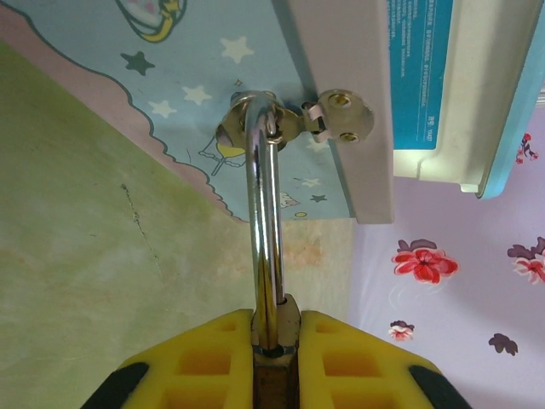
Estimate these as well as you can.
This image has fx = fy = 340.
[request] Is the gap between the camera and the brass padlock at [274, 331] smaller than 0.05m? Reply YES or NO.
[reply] NO
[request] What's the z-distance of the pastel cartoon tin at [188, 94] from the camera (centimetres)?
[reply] Roughly 7.9cm from the viewpoint.
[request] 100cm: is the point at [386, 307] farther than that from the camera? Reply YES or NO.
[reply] NO
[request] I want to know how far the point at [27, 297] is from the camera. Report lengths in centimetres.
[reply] 8.4cm, roughly.
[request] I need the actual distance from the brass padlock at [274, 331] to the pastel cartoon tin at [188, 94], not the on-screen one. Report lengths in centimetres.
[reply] Looks like 5.8cm.
